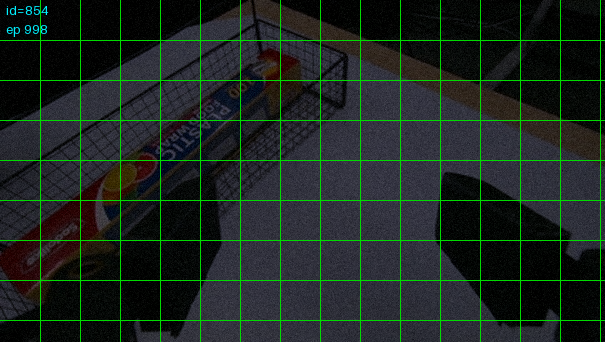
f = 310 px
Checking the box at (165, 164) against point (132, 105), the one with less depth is the box at (165, 164).
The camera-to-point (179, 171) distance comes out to 0.295 m.
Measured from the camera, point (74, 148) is 0.389 m away.
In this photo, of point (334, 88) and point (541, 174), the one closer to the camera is point (541, 174).
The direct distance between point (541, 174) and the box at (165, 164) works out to 0.386 m.
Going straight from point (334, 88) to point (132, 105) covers 0.284 m.
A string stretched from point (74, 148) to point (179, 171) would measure 0.196 m.
